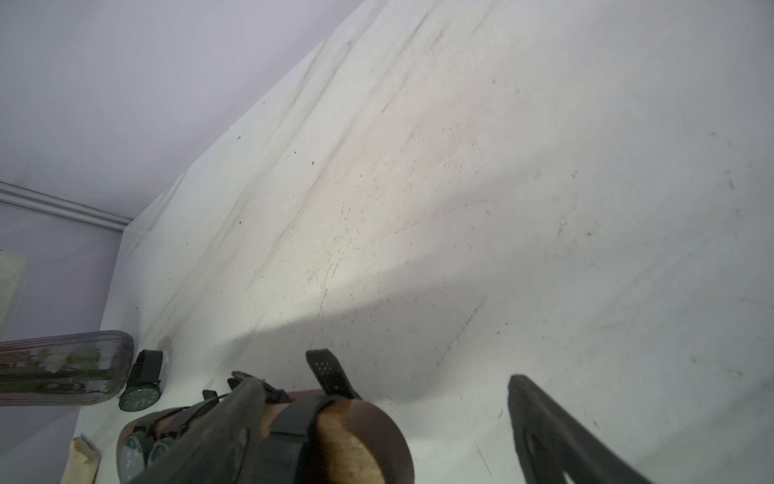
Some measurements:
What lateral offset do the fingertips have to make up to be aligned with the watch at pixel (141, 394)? 31.4 centimeters to the left
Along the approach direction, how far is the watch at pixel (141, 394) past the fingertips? 16.3 centimeters
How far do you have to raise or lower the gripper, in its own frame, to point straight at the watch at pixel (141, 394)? 23.9 centimeters down
